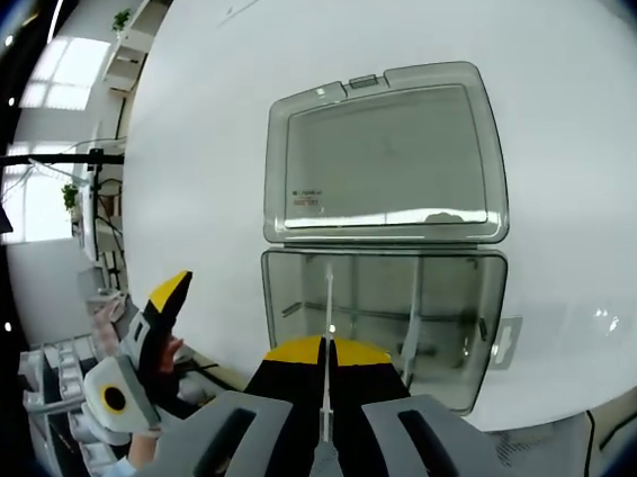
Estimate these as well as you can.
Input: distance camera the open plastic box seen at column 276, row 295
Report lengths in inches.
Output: 7.1
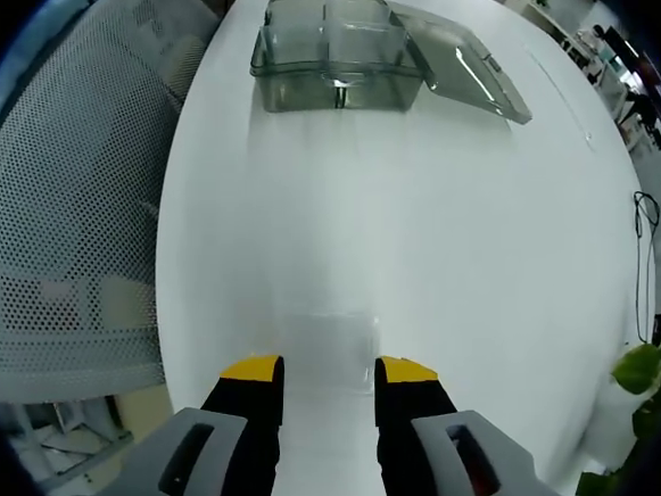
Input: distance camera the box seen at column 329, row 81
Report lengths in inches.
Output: 5.0
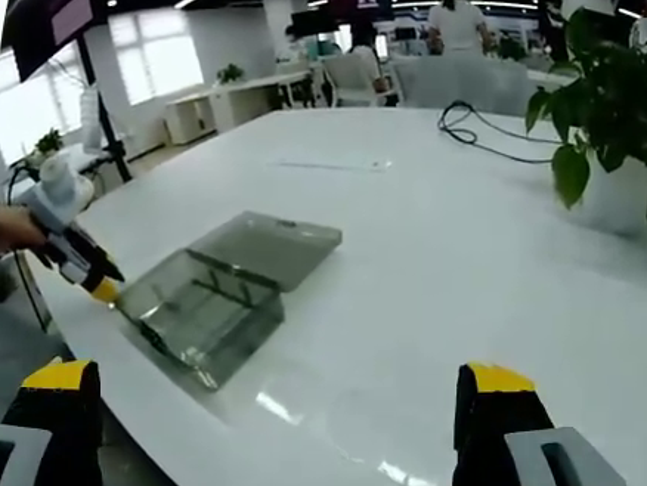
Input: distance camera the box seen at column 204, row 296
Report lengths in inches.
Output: 13.8
